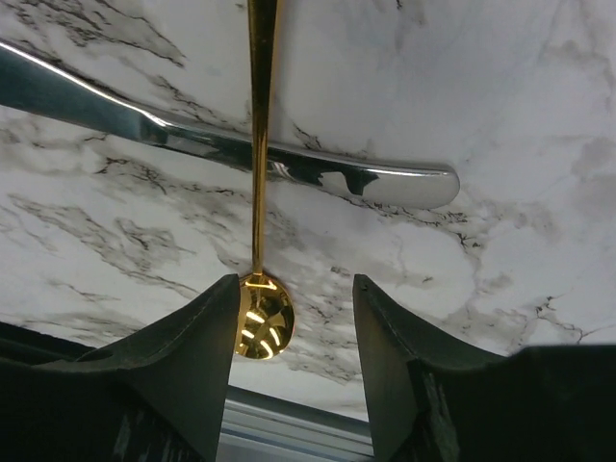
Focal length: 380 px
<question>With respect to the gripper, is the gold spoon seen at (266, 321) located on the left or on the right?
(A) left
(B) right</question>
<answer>(A)</answer>
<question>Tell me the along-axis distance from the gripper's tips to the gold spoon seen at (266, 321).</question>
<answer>0.8cm</answer>
